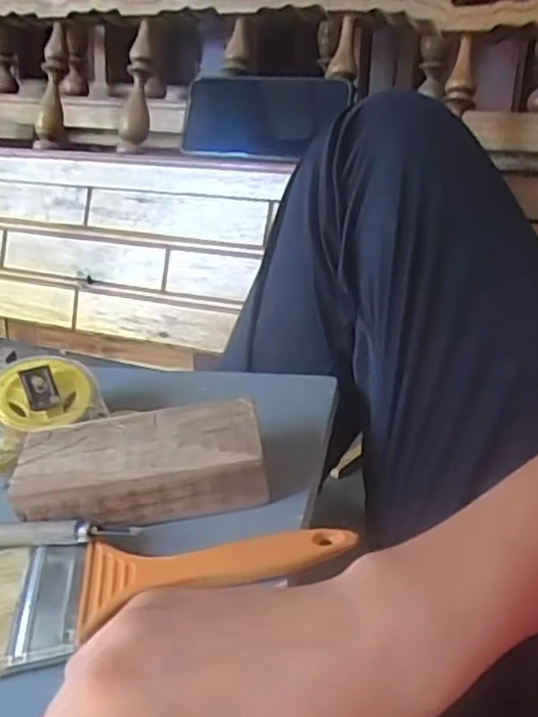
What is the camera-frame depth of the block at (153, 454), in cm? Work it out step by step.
Edge pixels: (6, 493), (264, 454)
Physical size across the view ≈ 14.1 cm
Apparent size = √((264 − 6)² + (493 − 454)²) = 261 px
Focal length ≈ 690 px
Distance from the camera = focal length × physical size ÷ apparent size = 690 × 14.1 ÷ 261 = 37.3 cm
